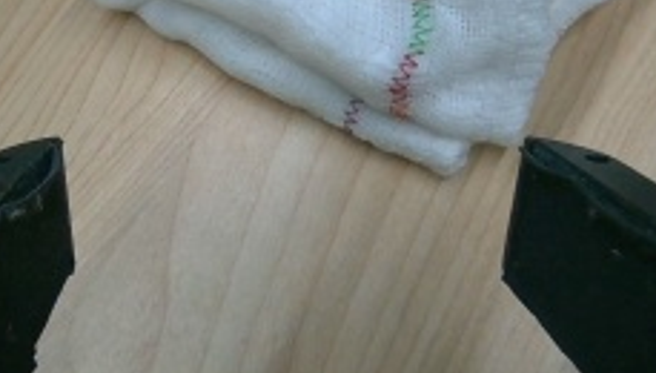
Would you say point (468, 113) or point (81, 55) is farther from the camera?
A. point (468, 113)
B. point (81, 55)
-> B
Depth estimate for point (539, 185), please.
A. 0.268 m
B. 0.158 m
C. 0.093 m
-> C
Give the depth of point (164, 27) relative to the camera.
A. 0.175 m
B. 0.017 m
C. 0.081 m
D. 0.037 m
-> A
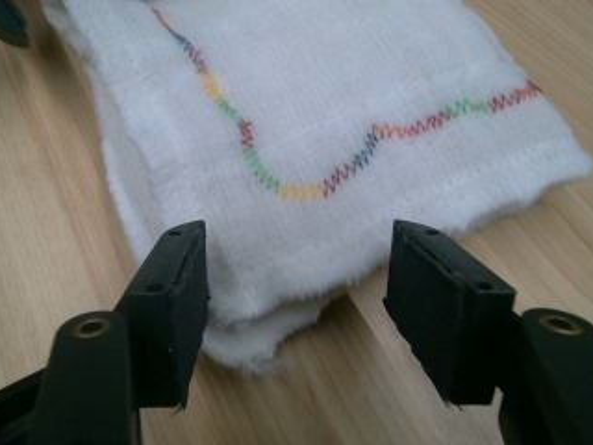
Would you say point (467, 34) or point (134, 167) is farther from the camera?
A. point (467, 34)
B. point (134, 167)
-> A
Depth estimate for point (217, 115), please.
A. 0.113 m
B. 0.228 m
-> A
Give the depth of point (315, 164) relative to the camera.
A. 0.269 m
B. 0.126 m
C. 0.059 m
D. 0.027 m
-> B
